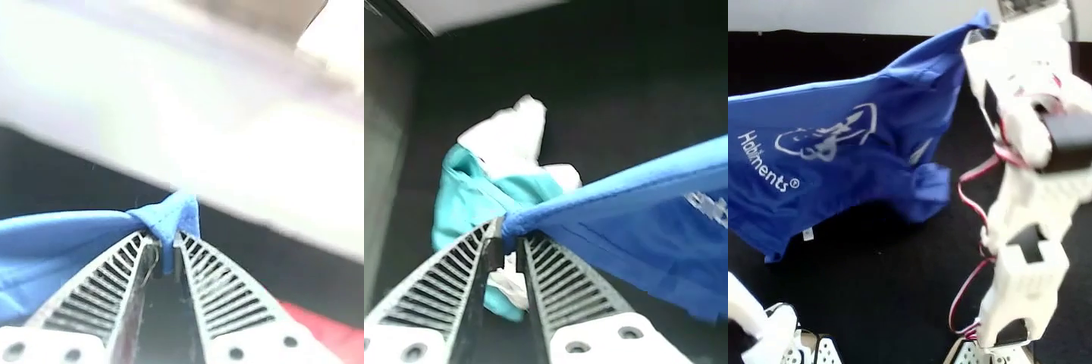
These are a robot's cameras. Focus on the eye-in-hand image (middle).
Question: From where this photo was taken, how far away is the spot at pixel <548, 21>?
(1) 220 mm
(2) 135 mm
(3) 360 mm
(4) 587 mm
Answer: (4) 587 mm

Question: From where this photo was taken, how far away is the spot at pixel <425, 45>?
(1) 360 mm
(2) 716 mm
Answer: (2) 716 mm

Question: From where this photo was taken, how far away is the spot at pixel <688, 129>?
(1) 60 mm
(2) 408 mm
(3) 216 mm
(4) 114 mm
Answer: (2) 408 mm

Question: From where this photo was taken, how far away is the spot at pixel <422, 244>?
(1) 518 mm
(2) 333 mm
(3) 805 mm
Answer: (1) 518 mm

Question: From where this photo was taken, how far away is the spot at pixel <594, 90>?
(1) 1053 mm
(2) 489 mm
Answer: (2) 489 mm

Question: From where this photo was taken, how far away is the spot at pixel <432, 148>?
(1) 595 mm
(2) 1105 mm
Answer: (1) 595 mm

